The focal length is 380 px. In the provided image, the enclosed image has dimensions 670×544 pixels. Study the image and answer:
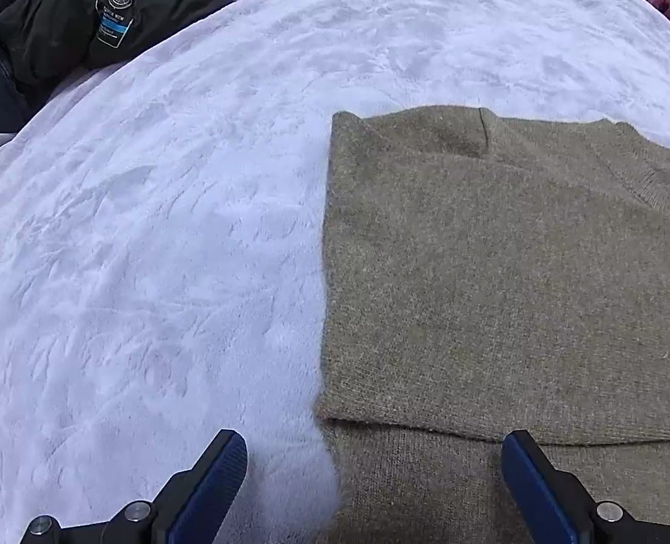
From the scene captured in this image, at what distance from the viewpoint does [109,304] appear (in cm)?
17.1

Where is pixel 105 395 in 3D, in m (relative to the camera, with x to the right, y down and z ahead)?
(-0.109, 0.052, 0.146)

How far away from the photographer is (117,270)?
0.182 metres

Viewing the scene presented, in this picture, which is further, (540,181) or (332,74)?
(332,74)

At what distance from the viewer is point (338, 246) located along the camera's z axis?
0.159 m

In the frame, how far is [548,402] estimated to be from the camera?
11.6cm

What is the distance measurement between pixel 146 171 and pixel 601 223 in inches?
10.66

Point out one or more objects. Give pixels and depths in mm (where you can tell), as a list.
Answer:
- brown knit sweater (504,282): 146 mm
- lilac blanket (156,251): 184 mm
- black jacket (125,2)

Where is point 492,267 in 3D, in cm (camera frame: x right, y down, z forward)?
(6.6, -0.3, 15.0)

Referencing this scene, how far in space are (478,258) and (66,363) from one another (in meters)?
0.209

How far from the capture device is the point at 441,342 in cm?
13.4

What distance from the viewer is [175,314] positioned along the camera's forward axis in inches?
6.40

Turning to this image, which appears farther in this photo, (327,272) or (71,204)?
(71,204)

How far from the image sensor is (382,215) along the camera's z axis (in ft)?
0.549

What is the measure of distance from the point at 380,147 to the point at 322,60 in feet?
0.405

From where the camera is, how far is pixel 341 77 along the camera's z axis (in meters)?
0.241

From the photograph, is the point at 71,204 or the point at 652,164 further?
the point at 71,204

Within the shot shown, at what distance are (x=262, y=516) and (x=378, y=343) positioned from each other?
78mm
